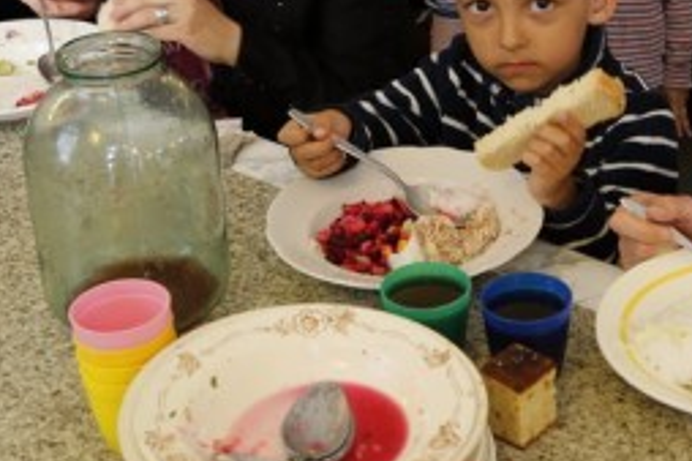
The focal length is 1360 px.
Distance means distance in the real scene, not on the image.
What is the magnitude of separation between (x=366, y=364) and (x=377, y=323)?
0.13 ft

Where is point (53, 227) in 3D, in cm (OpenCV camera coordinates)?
(-28, 0, 136)

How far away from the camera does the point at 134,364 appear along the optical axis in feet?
3.88

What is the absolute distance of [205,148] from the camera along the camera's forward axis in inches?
54.1

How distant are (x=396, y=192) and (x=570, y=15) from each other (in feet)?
1.23

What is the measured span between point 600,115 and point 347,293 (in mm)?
349

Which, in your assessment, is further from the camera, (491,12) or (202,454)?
(491,12)

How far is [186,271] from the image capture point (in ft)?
4.50

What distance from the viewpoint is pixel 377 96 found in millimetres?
1870

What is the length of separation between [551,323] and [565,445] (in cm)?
11

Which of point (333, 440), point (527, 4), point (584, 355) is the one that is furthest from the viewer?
point (527, 4)

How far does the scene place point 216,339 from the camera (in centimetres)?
121

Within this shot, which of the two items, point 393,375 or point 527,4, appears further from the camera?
point 527,4

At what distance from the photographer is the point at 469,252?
1422 millimetres

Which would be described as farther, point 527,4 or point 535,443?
point 527,4

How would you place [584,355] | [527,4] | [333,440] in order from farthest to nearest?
1. [527,4]
2. [584,355]
3. [333,440]

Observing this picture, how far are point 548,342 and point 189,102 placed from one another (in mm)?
430

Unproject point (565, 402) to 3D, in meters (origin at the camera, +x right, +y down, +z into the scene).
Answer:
(0.20, 0.15, 1.22)

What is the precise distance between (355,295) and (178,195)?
204mm

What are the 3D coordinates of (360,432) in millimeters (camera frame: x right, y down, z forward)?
(13, 160, 1113)

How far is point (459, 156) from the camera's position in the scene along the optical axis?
161 centimetres

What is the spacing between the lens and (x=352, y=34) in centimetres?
210

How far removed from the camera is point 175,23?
1842mm
